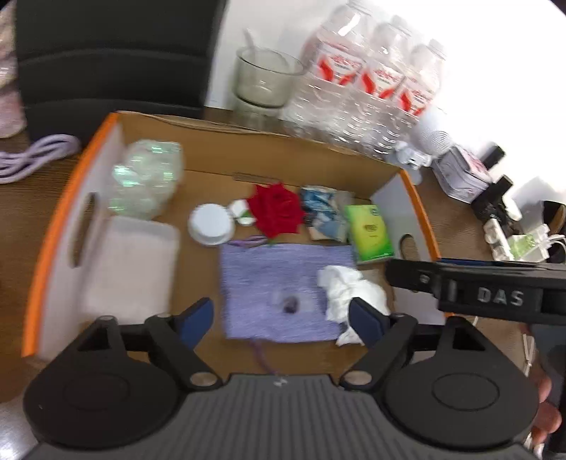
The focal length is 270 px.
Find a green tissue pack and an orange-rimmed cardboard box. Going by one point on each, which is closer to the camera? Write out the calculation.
Green tissue pack: pixel (371, 232), depth ≈ 28.0 cm
Orange-rimmed cardboard box: pixel (60, 219), depth ≈ 13.4 cm
Comparison: 13.4 < 28.0
Answer: orange-rimmed cardboard box
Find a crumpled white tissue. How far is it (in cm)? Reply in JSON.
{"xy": [348, 288], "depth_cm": 21.4}
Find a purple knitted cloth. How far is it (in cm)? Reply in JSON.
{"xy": [276, 283], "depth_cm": 22.9}
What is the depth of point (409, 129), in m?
0.352
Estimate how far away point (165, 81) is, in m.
0.212
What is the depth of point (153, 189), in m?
0.203
